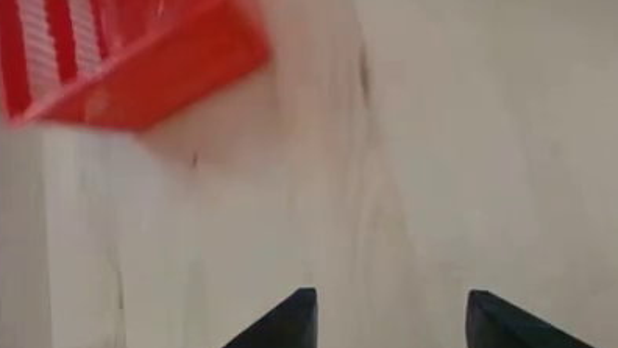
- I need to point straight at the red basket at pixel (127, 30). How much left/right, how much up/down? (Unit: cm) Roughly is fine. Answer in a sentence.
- You'd go 13 cm to the left and 6 cm up.
